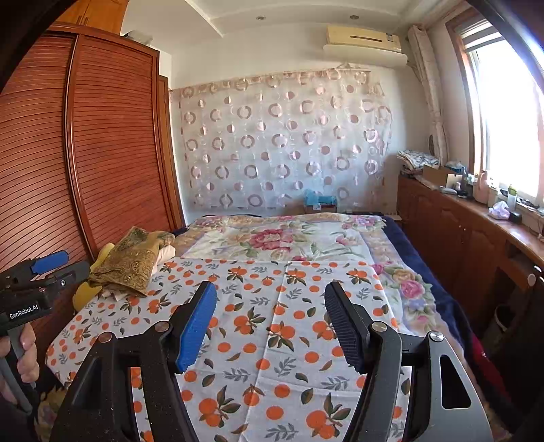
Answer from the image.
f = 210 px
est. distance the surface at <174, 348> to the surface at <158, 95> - 147.9 centimetres
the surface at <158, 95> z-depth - 100.7 centimetres
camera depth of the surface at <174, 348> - 6.7 centimetres
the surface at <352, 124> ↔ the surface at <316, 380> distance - 194.8 centimetres
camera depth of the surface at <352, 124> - 162.9 centimetres
